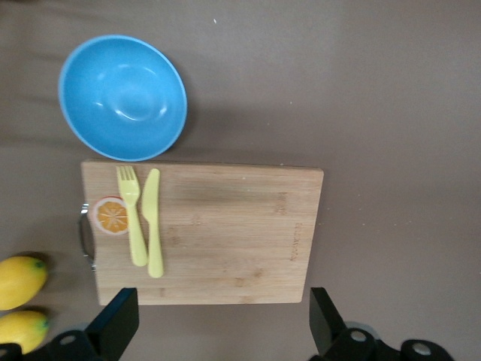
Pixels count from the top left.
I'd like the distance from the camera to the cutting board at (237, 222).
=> 43.1 centimeters
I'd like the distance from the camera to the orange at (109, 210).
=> 40.1 centimeters
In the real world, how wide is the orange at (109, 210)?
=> 4.6 centimeters
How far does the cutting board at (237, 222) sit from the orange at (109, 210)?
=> 18.1 centimeters
